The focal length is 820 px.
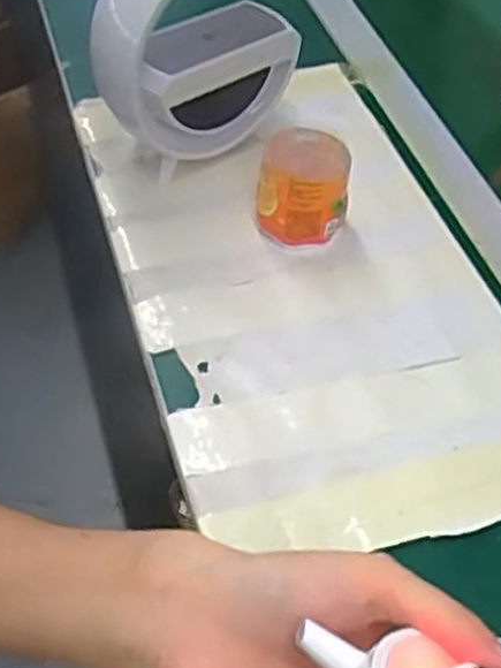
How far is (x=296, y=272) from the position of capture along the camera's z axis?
22.40 inches

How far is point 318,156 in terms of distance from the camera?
1.846ft

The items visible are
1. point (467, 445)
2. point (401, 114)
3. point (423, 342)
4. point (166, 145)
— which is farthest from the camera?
point (401, 114)

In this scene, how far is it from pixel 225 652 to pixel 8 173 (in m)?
1.406

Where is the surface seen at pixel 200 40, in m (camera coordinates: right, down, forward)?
(-0.034, -0.203, 0.585)

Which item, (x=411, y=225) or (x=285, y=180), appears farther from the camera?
(x=411, y=225)

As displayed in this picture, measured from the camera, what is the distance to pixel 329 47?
0.738m

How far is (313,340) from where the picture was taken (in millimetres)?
527

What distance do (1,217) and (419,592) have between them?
1.456 m

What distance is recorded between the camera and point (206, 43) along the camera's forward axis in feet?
1.920

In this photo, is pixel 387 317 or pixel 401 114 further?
pixel 401 114

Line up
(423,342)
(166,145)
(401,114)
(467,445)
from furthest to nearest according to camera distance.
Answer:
(401,114) > (166,145) > (423,342) > (467,445)

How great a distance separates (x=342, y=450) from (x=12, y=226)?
125.8cm

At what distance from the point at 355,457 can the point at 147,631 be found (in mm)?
208

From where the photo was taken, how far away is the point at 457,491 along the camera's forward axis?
17.81 inches

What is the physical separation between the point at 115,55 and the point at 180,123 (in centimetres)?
6.1

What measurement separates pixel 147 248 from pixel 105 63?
12.6cm

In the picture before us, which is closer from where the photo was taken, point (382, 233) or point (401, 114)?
point (382, 233)

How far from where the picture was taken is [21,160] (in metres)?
1.517

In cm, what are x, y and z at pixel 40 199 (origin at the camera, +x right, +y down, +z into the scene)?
(-38.8, -24.7, 153.7)

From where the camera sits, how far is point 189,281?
1.850 ft

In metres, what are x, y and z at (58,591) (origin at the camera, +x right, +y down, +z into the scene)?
(-0.076, 0.102, 0.318)

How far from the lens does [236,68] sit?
0.594 meters
